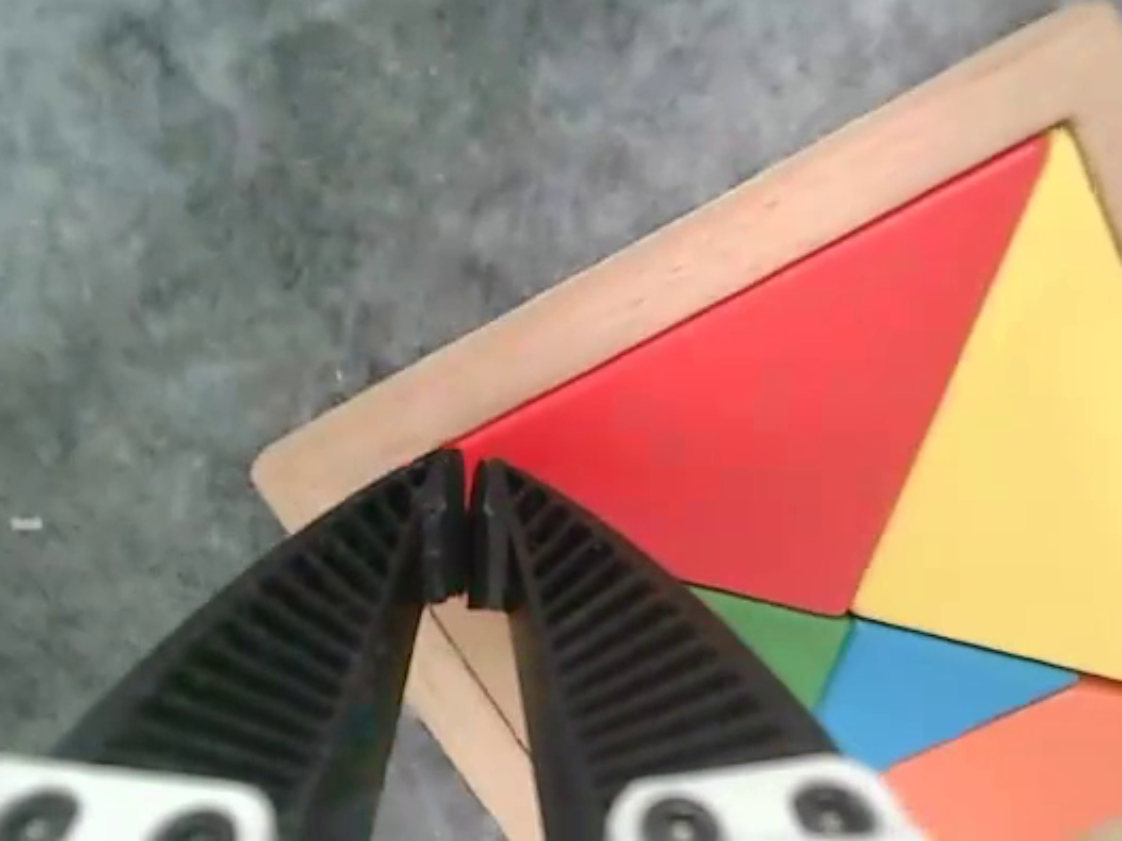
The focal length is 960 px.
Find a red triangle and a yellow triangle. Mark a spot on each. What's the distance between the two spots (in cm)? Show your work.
Red triangle: pixel (744, 446), depth ≈ 13.6 cm
Yellow triangle: pixel (1037, 541), depth ≈ 14.0 cm
Gap across the image ≈ 4.6 cm
Depth gap = 14.0 − 13.6 = 0.4 cm
Straight-line distance = √(gap across the image² + depth gap²) = √(4.6² + 0.4²) = 4.6 cm
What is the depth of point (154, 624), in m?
0.15
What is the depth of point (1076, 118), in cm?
12.4
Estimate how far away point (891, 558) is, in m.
0.14
